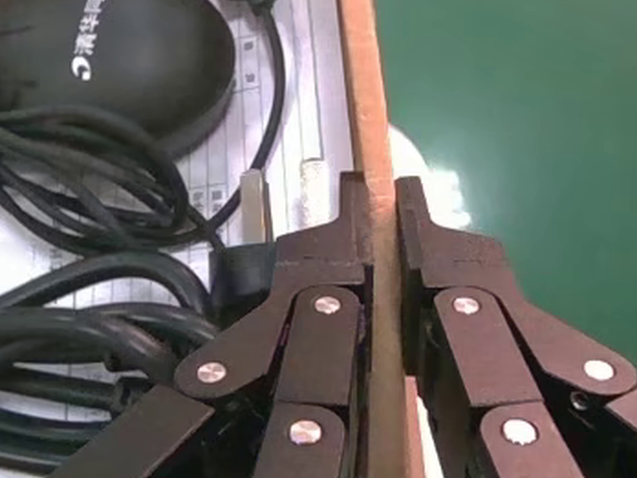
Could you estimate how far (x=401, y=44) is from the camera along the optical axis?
1.145 m

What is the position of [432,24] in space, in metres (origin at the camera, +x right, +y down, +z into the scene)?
(0.168, -0.314, 1.152)

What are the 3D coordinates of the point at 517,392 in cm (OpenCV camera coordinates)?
(2.4, 1.8, 9.5)

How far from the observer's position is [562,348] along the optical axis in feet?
0.345

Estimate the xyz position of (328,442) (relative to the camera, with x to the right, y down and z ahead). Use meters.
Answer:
(0.001, 0.022, 0.088)

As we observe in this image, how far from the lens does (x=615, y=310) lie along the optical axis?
37.64 inches

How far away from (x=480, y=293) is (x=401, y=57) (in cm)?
105.9

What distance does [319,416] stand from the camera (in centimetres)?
9.2

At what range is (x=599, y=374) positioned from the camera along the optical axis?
0.327ft

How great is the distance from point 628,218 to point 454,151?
23.9cm

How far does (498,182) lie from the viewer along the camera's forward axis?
104.2 cm

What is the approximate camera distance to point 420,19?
1158mm

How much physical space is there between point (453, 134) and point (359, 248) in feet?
3.190

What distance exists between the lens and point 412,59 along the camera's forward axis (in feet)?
3.720

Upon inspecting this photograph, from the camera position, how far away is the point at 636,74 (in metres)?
1.079
